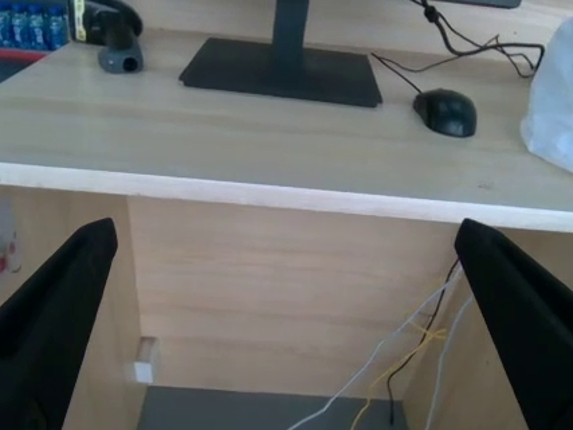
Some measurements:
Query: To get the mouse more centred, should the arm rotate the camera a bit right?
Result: yes
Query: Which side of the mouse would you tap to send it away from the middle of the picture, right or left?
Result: left
